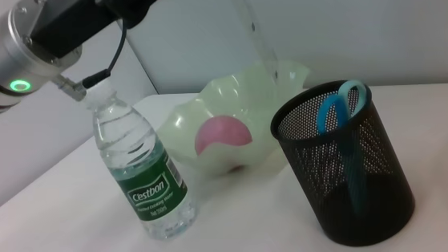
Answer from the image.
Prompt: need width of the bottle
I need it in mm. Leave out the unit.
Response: 57

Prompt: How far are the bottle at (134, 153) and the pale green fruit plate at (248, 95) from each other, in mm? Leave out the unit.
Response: 246

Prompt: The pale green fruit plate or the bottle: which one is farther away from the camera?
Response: pale green fruit plate

